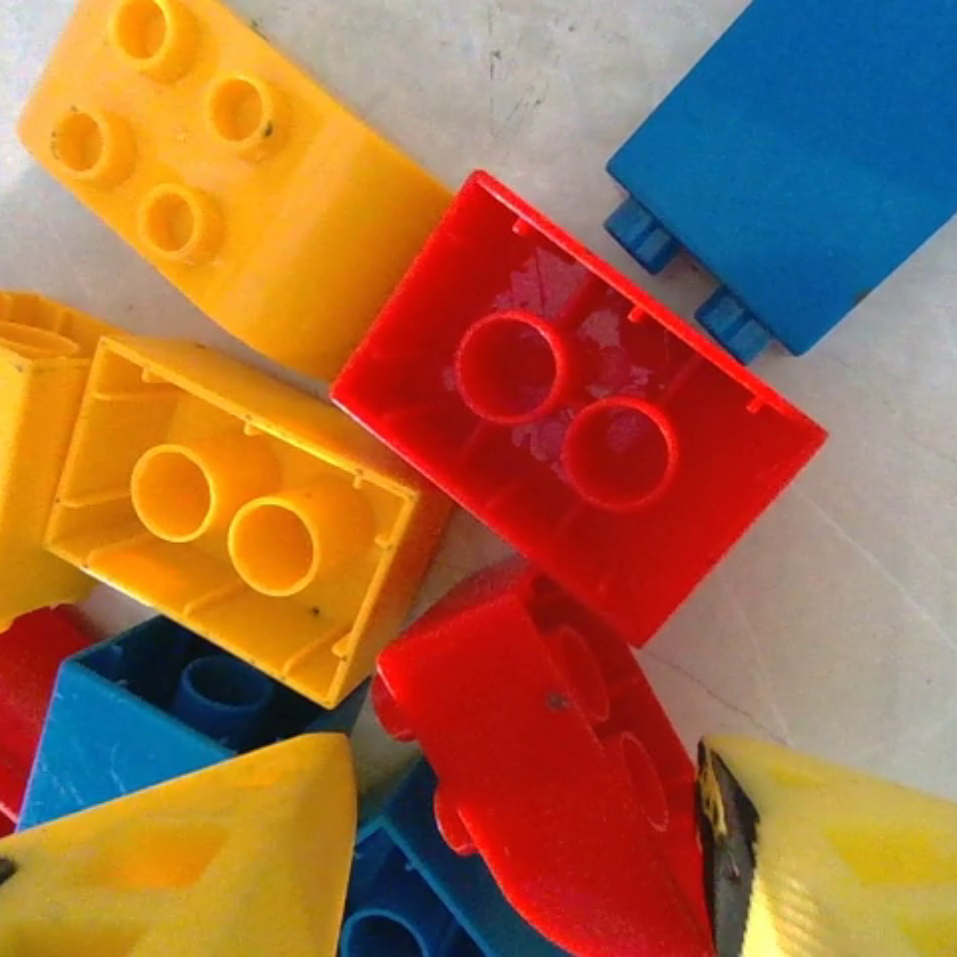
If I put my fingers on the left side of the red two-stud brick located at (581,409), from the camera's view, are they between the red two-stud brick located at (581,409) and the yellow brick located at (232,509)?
Yes.
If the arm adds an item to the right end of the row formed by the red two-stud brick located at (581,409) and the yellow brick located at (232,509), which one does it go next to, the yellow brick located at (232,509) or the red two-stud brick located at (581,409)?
The red two-stud brick.
